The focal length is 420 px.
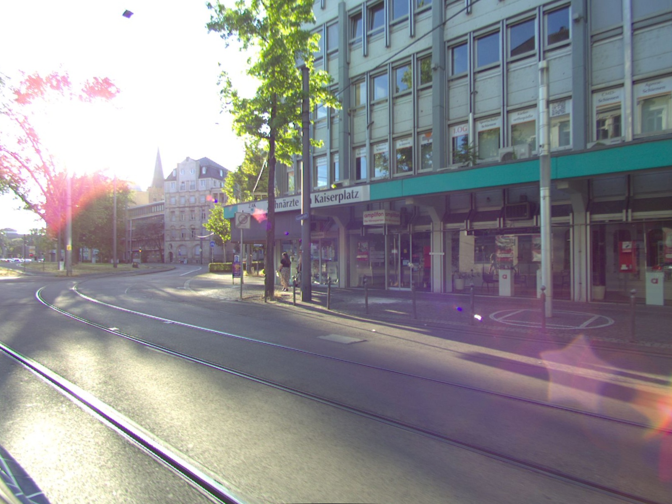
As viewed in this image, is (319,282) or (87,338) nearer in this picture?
(87,338)

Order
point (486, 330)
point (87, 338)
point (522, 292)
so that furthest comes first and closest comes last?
point (522, 292)
point (486, 330)
point (87, 338)

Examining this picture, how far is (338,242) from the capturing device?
18.6m

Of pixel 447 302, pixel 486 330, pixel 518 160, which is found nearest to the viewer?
pixel 486 330

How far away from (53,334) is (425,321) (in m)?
8.99

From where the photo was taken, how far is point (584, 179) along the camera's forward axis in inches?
405

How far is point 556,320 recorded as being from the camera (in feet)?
32.6

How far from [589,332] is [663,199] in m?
5.14

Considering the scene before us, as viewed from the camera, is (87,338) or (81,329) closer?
(87,338)

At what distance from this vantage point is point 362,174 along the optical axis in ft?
70.4

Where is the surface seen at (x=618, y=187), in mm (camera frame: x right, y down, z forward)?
(8196, -1805, 12216)

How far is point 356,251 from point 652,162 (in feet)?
37.8

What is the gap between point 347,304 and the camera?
51.3 ft

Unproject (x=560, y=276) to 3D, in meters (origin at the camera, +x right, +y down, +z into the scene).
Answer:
(10.10, 1.05, 18.89)

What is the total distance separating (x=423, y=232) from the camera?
52.8 ft

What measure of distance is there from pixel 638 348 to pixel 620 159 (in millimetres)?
4616

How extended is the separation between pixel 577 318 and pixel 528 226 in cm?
333

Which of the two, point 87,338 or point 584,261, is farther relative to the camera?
point 584,261

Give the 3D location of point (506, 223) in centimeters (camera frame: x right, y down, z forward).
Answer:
(553, -90, 1363)

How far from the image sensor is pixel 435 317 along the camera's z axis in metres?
11.8

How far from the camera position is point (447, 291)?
51.3 feet

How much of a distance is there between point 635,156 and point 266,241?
1372 centimetres

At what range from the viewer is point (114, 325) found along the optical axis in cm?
1094
